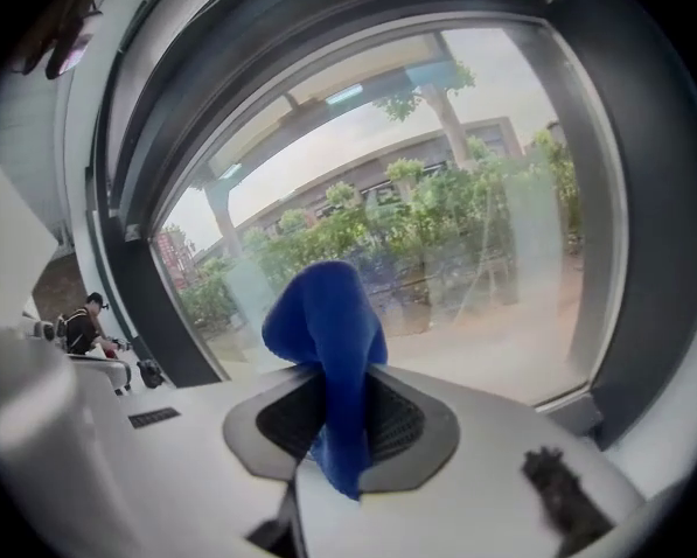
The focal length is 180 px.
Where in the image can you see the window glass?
(485, 208)

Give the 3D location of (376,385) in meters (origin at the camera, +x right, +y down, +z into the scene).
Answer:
(0.014, 0.054, 0.081)

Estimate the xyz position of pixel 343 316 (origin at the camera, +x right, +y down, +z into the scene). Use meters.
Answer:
(-0.003, 0.021, 0.097)

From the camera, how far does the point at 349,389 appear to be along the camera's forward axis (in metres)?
0.087

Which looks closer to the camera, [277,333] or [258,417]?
[258,417]

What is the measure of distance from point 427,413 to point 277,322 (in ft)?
0.324

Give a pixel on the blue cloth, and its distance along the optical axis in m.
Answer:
[328, 325], 0.096 m

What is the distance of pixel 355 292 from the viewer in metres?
0.103

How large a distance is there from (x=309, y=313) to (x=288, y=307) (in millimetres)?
16

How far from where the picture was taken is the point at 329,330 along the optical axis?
0.096 metres

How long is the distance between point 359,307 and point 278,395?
0.061 meters

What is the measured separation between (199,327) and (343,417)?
53.3 cm

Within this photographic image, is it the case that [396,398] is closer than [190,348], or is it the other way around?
[396,398]

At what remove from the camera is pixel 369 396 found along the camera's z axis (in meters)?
0.086

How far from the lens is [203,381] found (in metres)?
0.377

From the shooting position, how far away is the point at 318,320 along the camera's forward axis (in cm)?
9.8

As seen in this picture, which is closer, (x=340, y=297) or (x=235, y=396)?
(x=235, y=396)

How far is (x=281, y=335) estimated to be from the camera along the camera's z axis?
11.2cm

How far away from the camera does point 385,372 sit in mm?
86
